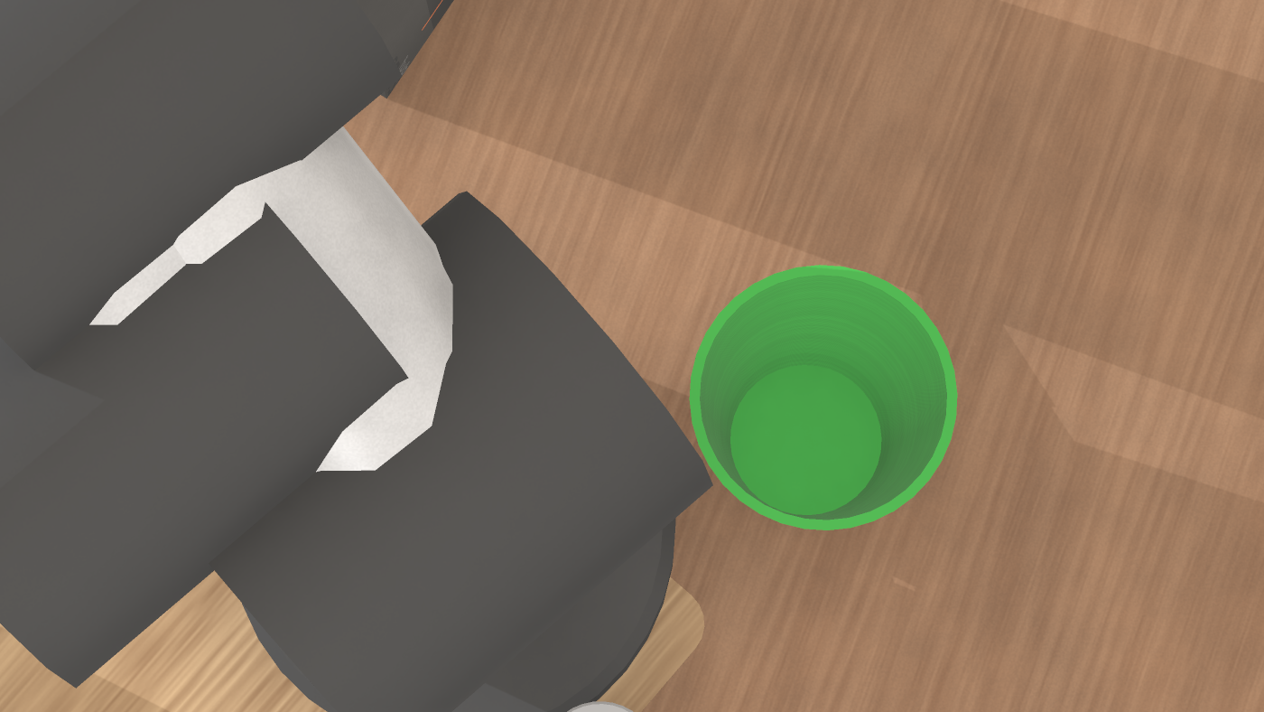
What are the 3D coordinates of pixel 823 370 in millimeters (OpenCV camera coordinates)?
(62, 4, 1011)

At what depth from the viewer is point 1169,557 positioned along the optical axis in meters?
1.005

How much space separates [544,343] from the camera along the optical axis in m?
0.802

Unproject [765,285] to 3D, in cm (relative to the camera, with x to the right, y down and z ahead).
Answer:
(3.9, -2.1, 91.8)

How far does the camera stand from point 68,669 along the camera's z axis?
2.566 ft

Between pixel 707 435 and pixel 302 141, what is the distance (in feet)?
0.651

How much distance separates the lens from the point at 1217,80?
102.9 centimetres

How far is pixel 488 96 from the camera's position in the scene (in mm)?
1029

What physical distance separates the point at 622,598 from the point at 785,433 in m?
0.083

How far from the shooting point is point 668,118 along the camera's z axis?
1.028 metres

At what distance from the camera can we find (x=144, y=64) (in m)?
0.724

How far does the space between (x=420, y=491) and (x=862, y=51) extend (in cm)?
30.0

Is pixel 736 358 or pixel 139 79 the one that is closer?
pixel 139 79

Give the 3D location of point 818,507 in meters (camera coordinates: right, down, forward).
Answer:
(0.060, 0.048, 1.004)

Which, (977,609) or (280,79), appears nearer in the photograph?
(280,79)

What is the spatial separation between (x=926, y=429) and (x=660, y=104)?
0.160 m

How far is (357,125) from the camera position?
102.8cm

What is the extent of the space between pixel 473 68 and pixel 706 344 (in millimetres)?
165

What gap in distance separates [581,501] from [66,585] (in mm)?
134

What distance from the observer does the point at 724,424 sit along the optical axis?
986 millimetres

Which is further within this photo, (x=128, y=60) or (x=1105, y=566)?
(x=1105, y=566)
